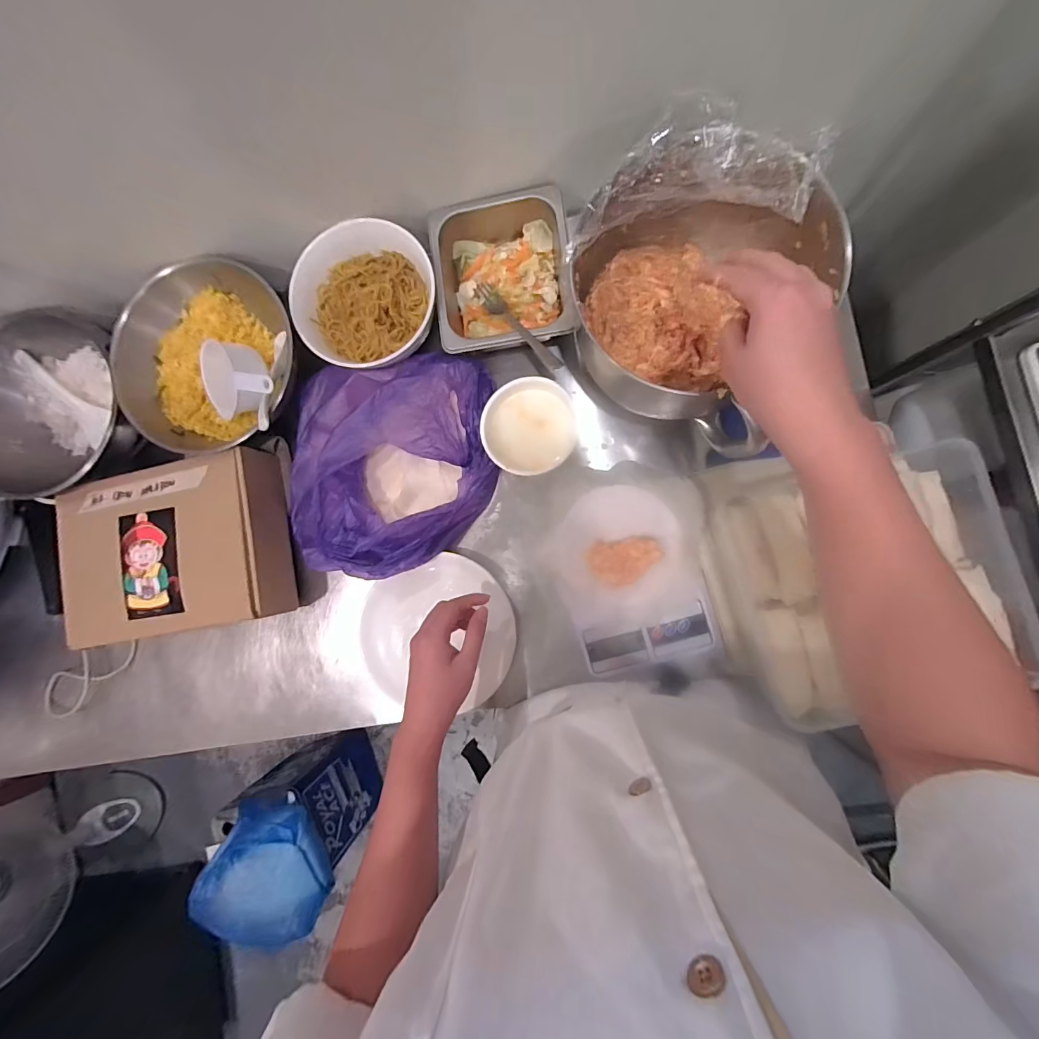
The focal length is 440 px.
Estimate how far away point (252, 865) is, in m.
0.854
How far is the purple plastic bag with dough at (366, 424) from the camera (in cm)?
53.9
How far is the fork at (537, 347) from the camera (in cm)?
51.7
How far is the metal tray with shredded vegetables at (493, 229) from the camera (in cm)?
53.0
